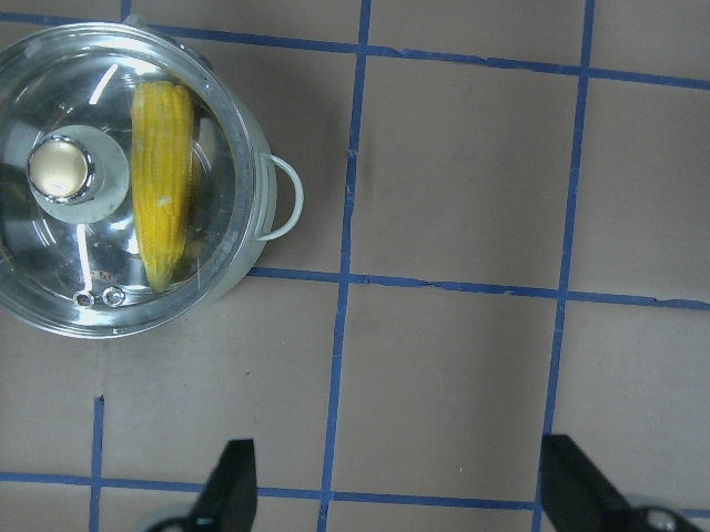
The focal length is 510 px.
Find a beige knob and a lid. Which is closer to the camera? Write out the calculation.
Beige knob: pixel (58, 165), depth ≈ 33.8 cm
Lid: pixel (122, 111), depth ≈ 48.5 cm
Depths: 33.8 < 48.5
Closer to the camera: beige knob
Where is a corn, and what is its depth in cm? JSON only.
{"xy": [161, 110], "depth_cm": 43.3}
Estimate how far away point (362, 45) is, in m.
0.532
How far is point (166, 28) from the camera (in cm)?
52.2
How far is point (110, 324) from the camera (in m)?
0.415
